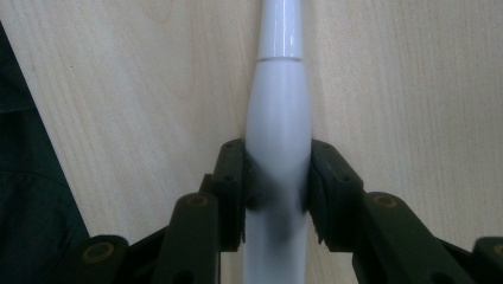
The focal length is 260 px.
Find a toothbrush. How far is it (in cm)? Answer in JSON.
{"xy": [278, 120], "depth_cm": 8.4}
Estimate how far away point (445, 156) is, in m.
0.128
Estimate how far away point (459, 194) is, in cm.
13.3
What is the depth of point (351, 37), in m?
0.115
